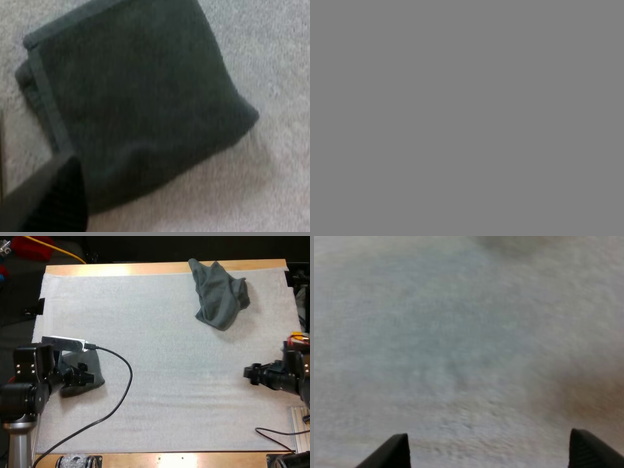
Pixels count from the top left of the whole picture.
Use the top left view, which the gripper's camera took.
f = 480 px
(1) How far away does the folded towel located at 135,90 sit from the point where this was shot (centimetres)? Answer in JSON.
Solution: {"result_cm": 36}
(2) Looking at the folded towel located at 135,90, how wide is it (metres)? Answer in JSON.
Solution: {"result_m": 0.14}
